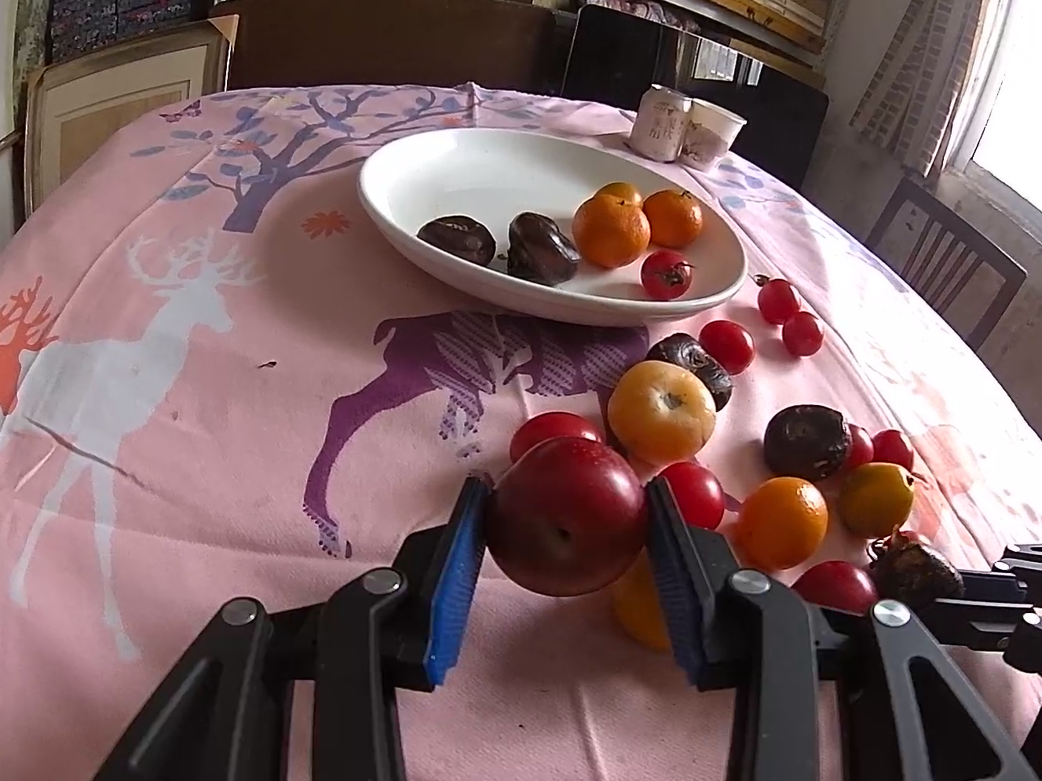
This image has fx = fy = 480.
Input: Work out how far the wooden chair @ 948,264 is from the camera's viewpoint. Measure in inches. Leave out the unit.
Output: 29.7
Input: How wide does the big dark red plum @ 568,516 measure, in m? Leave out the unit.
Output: 0.037
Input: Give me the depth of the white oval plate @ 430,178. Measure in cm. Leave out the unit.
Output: 31.6
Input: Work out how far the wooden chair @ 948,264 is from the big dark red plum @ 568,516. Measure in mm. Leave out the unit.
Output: 1067
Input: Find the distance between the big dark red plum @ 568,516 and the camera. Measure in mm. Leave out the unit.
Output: 102
